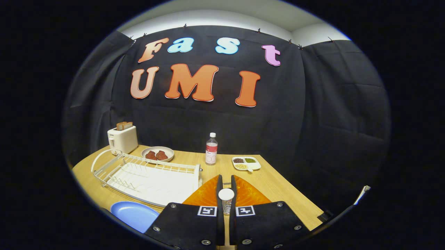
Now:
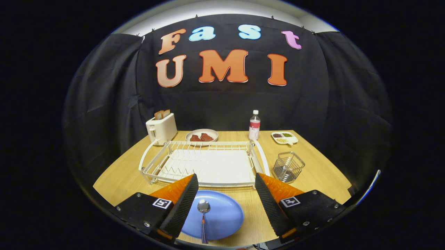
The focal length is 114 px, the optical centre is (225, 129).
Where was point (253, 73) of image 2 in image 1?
[221, 91]
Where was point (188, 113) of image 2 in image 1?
[152, 128]
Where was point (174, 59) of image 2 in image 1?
[148, 69]
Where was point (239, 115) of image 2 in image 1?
[201, 136]
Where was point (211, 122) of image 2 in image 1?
[173, 140]
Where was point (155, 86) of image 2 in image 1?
[128, 96]
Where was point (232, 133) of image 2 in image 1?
[190, 154]
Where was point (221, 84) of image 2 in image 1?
[186, 102]
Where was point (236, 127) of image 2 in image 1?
[198, 148]
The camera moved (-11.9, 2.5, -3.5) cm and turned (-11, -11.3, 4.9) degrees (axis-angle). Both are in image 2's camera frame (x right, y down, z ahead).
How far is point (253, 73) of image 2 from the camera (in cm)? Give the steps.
Match in image 1: (221, 91)
Lens distortion: too large to triangulate
Estimated depth: about 68.6 cm
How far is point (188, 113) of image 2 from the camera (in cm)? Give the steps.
Match in image 1: (152, 128)
Lens distortion: too large to triangulate
Estimated depth: about 84.3 cm
